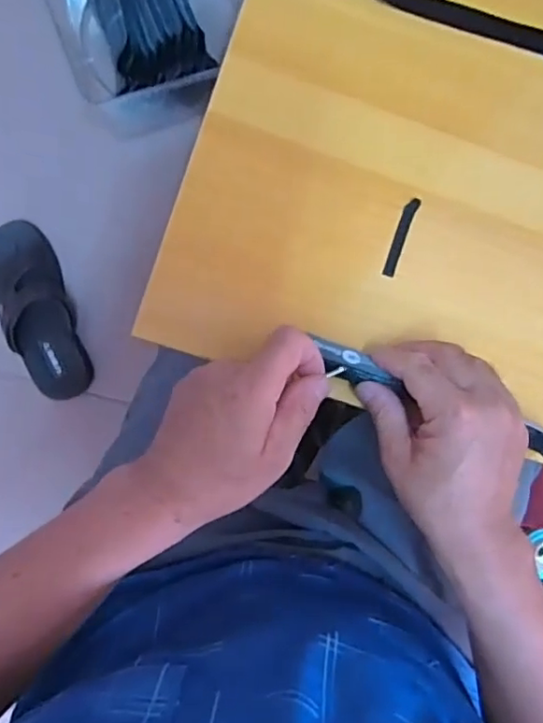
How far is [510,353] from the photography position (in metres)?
0.424

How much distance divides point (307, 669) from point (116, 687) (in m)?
0.096

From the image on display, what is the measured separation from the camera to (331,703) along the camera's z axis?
28.8cm

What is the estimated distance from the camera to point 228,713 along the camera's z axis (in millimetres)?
268

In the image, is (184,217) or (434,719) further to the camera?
(184,217)

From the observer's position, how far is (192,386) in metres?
0.345

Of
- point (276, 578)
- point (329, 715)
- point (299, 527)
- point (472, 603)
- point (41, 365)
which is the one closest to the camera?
point (329, 715)

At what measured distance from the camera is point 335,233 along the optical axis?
42.1 centimetres

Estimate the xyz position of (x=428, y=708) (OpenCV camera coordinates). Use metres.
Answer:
(0.086, 0.190, 0.311)

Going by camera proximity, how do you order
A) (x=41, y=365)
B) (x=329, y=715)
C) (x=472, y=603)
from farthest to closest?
(x=41, y=365), (x=472, y=603), (x=329, y=715)

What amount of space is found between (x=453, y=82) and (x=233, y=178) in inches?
7.07

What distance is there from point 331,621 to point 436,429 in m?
0.132

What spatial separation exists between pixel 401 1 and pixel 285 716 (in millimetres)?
482

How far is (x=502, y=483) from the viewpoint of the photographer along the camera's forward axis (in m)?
0.338

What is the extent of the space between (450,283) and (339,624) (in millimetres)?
247

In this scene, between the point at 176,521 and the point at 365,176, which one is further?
the point at 365,176

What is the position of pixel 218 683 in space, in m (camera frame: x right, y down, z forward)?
(-0.026, 0.160, 0.289)

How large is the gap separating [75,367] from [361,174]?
589mm

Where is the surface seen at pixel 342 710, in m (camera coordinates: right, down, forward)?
(0.036, 0.175, 0.287)

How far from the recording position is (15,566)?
0.329 meters

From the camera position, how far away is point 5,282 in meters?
0.859

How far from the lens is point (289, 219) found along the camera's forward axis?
0.417m
